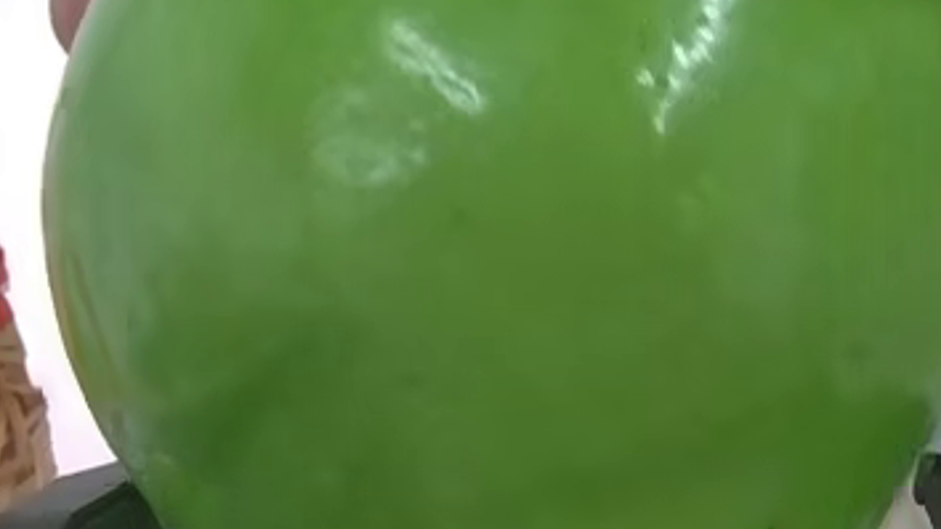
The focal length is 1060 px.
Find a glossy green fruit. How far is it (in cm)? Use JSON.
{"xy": [522, 376], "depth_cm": 6.0}
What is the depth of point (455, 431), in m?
0.062
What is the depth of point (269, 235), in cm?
6.0
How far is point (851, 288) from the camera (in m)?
0.062
